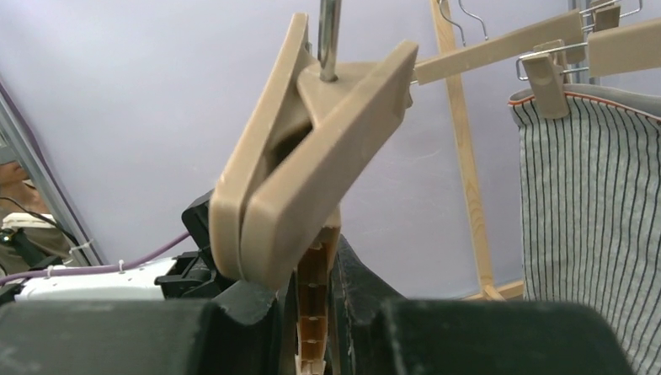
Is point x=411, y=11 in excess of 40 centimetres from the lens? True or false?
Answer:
True.
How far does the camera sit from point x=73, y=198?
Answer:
69.1 centimetres.
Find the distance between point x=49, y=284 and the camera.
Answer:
40.7 centimetres.
